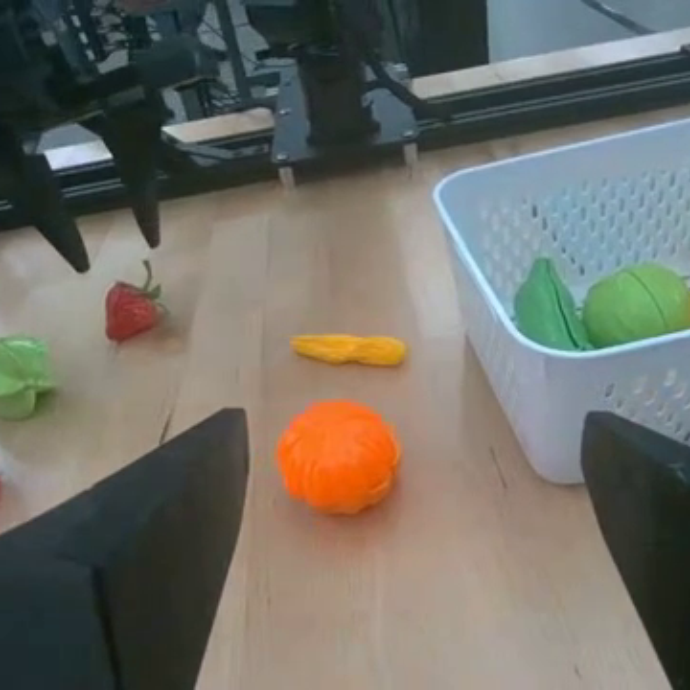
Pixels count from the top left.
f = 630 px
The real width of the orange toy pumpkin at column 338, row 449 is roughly 0.051 meters.
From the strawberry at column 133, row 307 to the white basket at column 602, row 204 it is 0.284 meters.
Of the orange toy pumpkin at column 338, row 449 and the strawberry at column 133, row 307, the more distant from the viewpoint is the strawberry.
